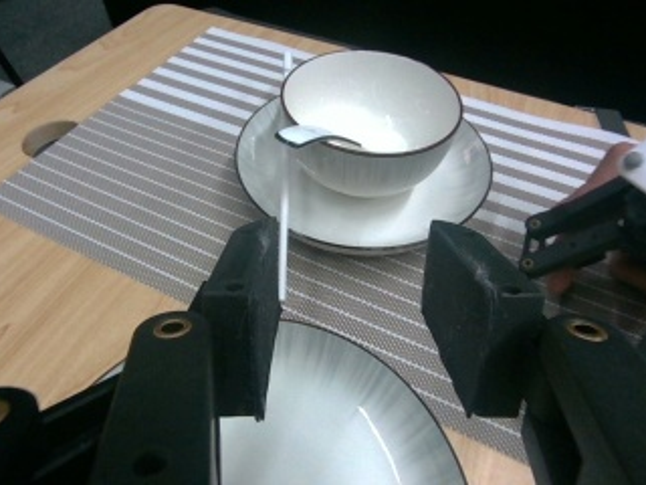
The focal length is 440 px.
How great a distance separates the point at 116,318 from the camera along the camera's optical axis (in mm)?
257

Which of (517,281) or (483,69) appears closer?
(517,281)

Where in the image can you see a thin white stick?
[283, 217]

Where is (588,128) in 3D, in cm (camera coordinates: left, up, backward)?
(-23.4, 10.1, -39.0)

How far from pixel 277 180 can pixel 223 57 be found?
20.4 cm

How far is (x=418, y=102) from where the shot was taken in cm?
30.7

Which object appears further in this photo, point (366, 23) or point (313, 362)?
point (366, 23)

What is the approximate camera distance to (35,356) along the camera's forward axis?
0.239 m

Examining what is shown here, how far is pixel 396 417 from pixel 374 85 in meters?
0.224

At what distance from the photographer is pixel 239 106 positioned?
39.1 centimetres

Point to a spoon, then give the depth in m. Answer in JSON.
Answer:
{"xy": [313, 134], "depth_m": 0.234}

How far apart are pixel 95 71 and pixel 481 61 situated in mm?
1190

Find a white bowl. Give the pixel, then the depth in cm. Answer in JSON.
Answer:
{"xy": [374, 116], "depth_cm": 32.1}

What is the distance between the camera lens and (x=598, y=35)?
3.726ft

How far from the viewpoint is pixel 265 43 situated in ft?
1.515

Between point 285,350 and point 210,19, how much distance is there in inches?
16.74

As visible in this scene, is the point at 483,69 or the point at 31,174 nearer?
the point at 31,174

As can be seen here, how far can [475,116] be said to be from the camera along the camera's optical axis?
39.5 cm

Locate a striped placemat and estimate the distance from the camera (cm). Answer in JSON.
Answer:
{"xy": [128, 172], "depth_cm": 33.3}

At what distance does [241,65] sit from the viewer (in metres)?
0.432

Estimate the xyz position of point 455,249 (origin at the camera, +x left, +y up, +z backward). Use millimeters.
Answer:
(-27, -1, -89)
